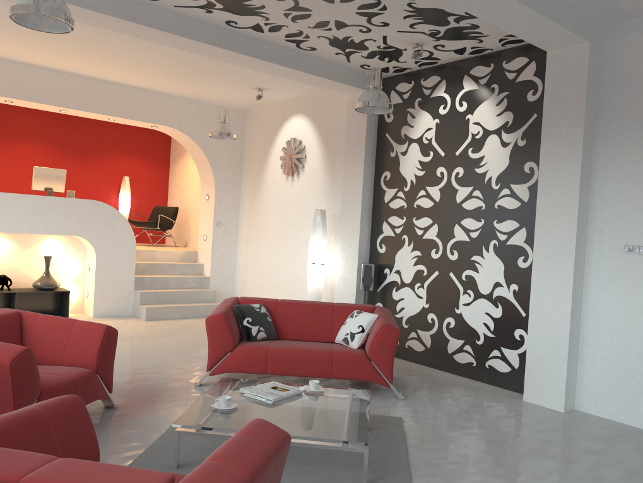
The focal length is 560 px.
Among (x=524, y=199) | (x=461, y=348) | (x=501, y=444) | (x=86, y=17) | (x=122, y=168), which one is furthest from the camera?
(x=122, y=168)

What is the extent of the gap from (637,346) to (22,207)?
7478 mm

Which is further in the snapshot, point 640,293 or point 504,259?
point 504,259

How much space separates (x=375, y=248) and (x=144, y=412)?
3.74 m

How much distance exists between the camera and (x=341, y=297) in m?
7.36

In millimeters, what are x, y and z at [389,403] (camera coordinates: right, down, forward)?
(599, 1433, 4966)

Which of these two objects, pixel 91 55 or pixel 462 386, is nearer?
pixel 462 386

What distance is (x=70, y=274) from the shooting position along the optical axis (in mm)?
8505

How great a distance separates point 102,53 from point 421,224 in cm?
443

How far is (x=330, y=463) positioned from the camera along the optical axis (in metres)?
3.57

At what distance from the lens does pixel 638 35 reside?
4826 mm

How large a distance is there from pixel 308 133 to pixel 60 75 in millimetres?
3580

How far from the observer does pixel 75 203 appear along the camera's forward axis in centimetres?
807

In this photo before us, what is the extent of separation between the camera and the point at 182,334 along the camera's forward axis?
743 cm

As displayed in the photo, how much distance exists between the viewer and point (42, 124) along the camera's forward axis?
1048 cm

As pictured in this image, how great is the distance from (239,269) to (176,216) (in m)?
2.20

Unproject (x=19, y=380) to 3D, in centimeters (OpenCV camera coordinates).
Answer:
(-176, 81, 327)

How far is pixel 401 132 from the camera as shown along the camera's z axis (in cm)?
693

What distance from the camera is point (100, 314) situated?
330 inches

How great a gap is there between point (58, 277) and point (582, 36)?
7.52 metres

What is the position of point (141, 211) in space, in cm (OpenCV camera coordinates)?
(-379, -62, 1176)

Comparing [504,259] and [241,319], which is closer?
[241,319]

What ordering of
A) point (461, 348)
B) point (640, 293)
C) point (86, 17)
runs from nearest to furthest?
point (640, 293)
point (86, 17)
point (461, 348)
